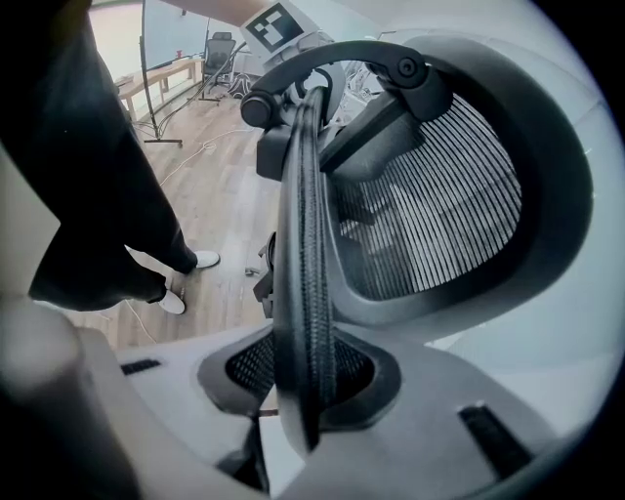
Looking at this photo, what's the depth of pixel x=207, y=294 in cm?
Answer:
about 84.7 centimetres
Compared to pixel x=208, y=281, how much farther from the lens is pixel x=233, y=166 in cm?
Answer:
about 36.8 centimetres
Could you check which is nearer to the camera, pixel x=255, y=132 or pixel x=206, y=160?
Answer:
pixel x=206, y=160
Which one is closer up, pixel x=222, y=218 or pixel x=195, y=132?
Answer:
pixel x=222, y=218
